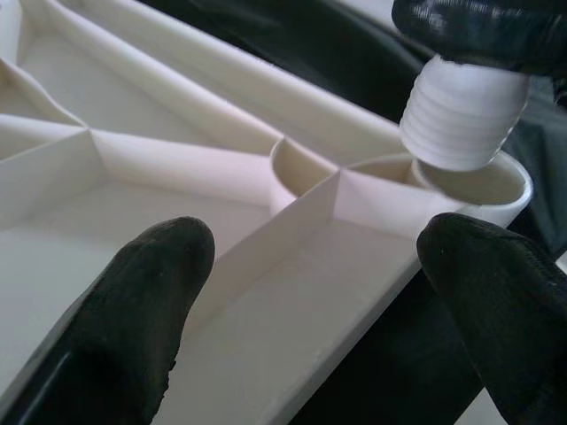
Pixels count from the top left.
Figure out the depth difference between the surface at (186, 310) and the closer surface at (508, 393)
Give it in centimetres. 2.1 centimetres
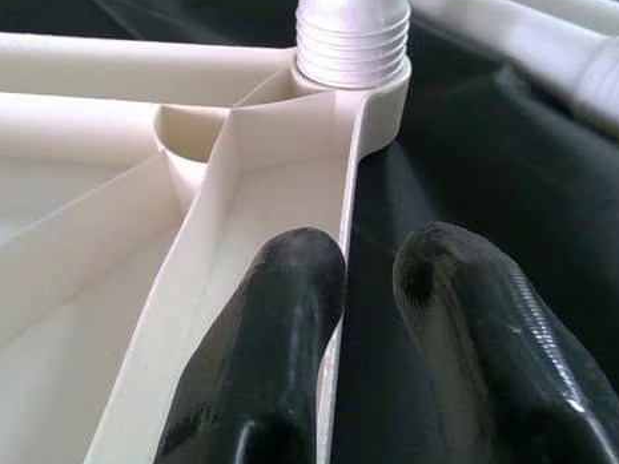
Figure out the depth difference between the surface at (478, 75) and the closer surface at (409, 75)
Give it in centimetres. 5.2 centimetres
